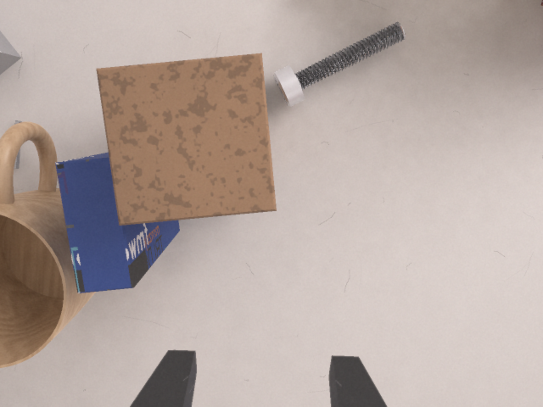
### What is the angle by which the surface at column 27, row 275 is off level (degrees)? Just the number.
0

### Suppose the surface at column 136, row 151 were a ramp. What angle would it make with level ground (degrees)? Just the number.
0

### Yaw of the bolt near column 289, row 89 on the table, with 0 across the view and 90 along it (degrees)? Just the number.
26

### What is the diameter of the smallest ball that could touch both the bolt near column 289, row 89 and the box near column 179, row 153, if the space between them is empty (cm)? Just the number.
0.7

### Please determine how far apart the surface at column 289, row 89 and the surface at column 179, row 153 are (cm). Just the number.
13.7

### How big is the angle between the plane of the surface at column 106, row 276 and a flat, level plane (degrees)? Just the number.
0

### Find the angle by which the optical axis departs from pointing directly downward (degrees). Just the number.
9

